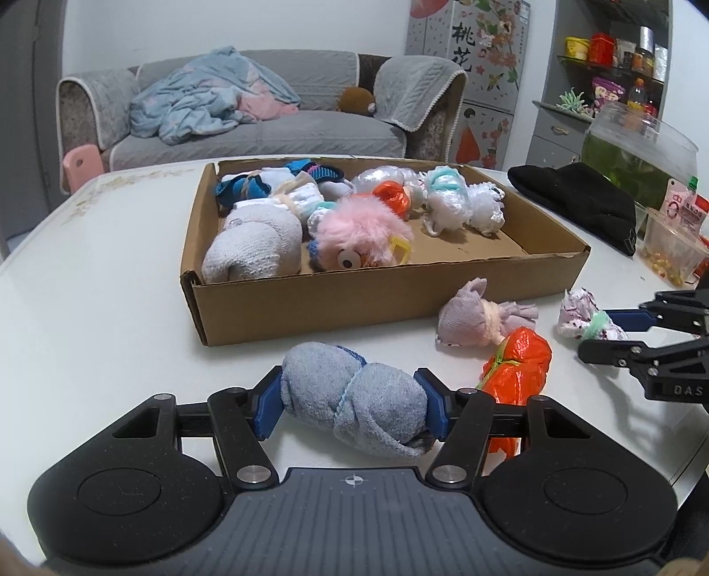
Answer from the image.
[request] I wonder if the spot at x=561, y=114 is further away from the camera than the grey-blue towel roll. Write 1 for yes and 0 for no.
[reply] 1
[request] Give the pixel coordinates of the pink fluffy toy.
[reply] x=359, y=231
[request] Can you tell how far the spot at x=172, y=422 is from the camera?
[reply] ~7.4 centimeters
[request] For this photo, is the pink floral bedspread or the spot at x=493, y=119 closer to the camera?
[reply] I can't tell, because I don't see any pink floral bedspread.
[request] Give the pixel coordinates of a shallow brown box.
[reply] x=390, y=288
